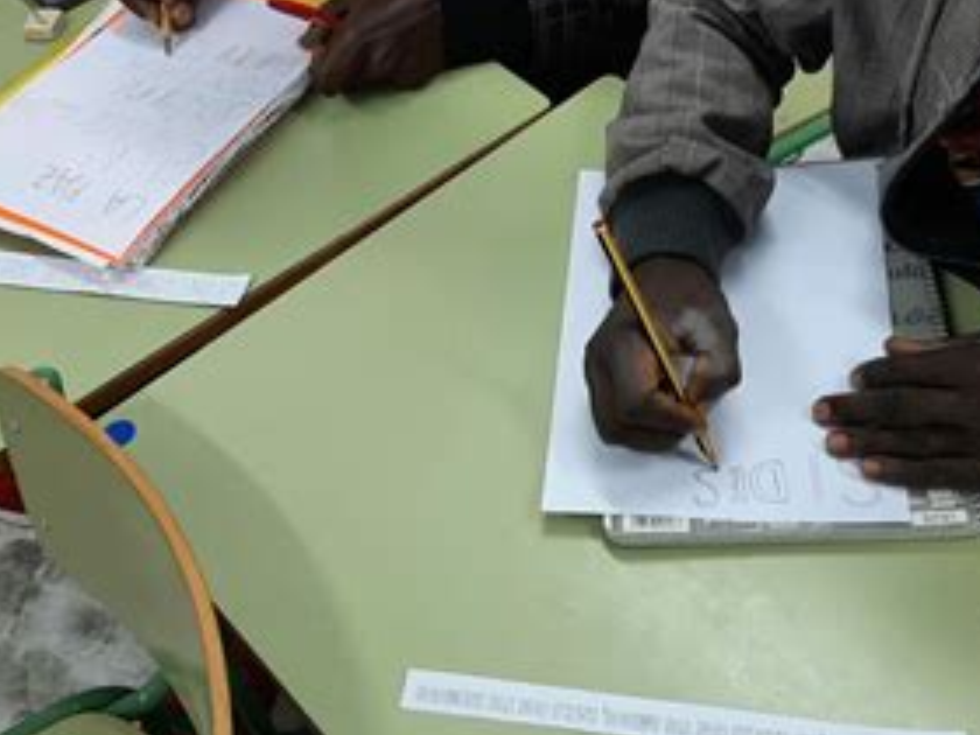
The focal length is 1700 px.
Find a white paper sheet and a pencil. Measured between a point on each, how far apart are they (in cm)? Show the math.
White paper sheet: at (691, 726), depth ≈ 94.9 cm
Pencil: at (656, 337), depth ≈ 103.8 cm
Gap across the image ≈ 21.9 cm
Depth gap = 103.8 − 94.9 = 8.9 cm
Straight-line distance = √(gap across the image² + depth gap²) = √(21.9² + 8.9²) = 23.6 cm
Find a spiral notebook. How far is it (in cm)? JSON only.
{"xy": [789, 365], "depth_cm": 106.8}
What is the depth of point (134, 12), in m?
1.39
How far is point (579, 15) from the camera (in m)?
1.37
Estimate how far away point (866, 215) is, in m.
1.15
